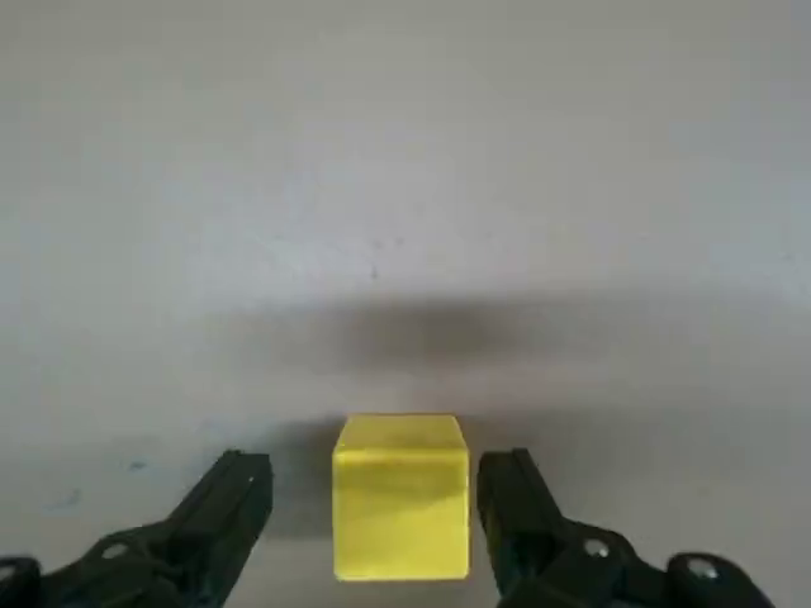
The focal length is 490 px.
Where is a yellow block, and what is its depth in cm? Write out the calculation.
Position in the image: (402, 498)
Opposite edges: (401, 414), (401, 580)
Apparent size = 580 - 414 = 166 px
Real size: about 6.4 cm
Depth = focal length * real size / apparent size = 490 * 6.4 / 166 = 18.9 cm
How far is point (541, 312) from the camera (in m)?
0.219
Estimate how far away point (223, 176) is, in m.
0.215
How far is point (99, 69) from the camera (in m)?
0.212
